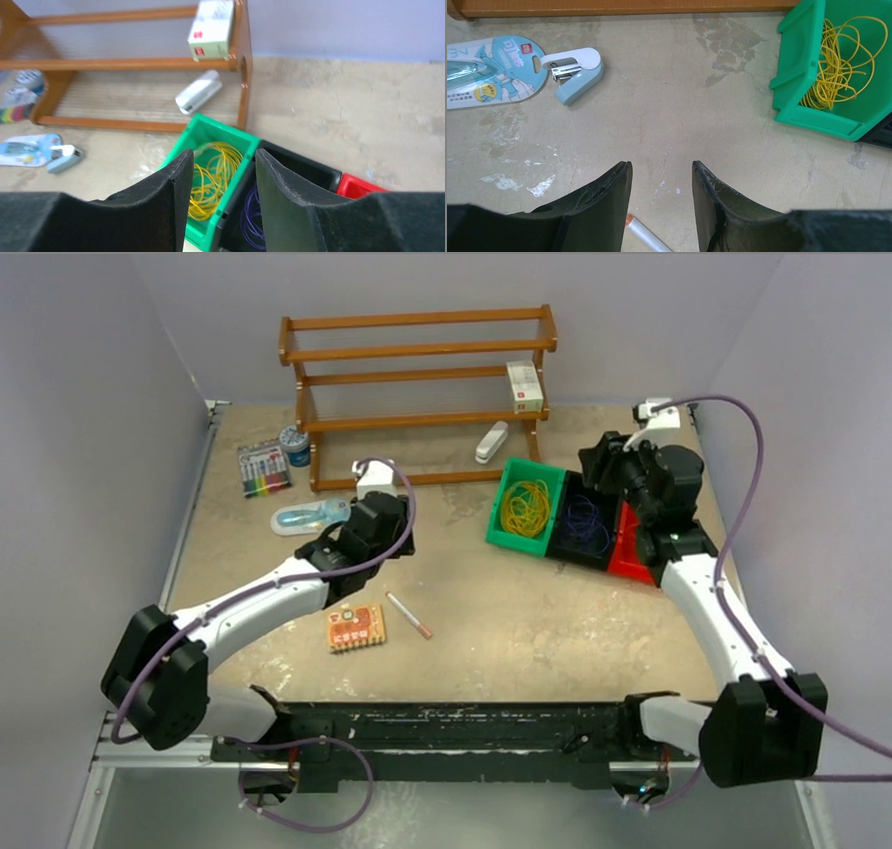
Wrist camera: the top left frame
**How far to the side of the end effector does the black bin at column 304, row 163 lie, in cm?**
right by 11.2 centimeters

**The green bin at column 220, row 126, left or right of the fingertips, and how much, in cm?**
left by 0.8 centimeters

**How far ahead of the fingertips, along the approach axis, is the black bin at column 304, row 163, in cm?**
approx. 8.2 centimeters

